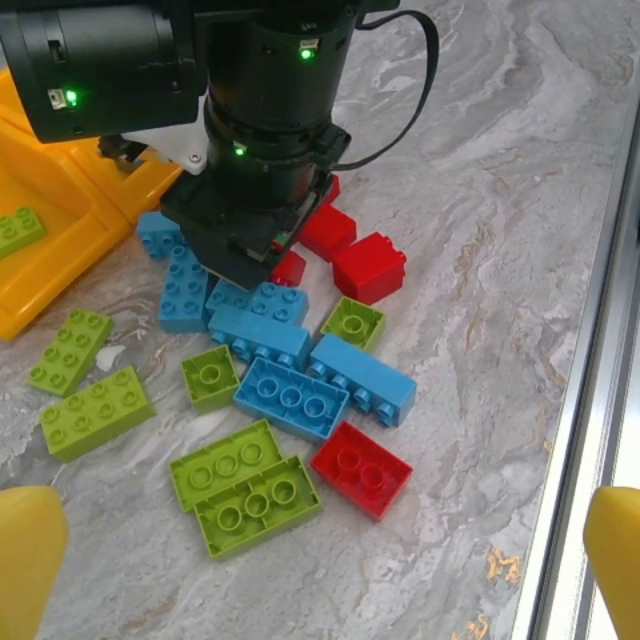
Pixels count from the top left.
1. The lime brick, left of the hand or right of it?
left
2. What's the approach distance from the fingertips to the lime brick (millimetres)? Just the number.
335
